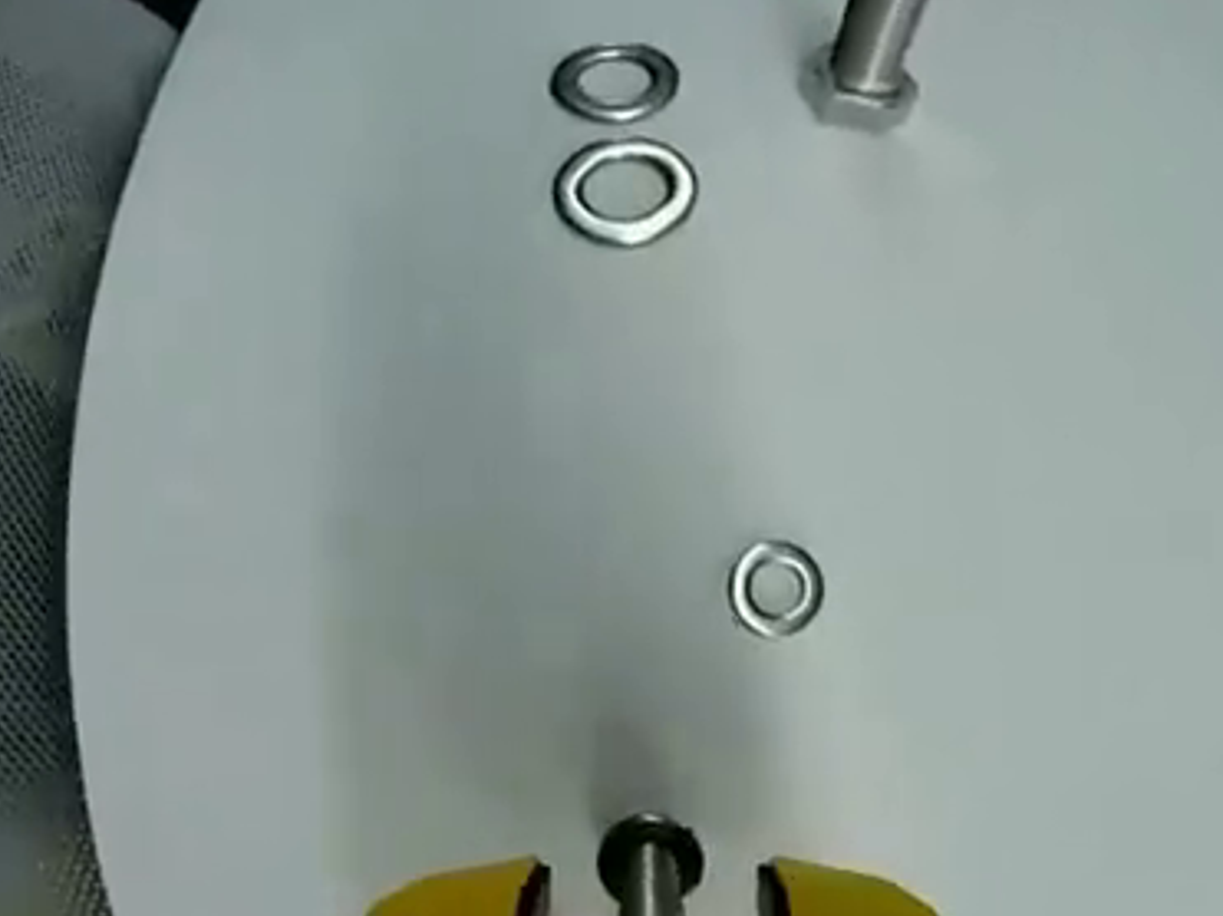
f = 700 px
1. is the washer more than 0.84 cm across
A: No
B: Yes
B: Yes
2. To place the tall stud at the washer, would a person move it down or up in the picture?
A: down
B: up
A: down
